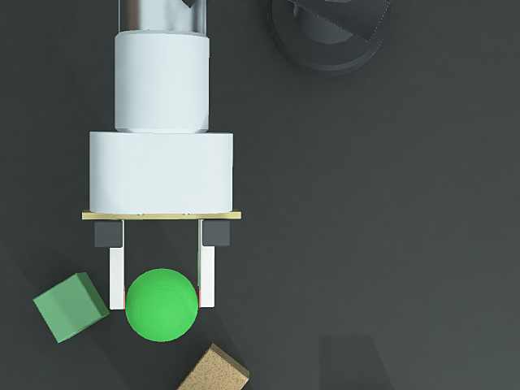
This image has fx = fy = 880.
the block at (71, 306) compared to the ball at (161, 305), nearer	The ball
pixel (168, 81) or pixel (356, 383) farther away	Pixel (356, 383)
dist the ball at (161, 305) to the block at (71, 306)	0.143 metres
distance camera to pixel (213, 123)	0.822 metres
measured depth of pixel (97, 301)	0.789 metres
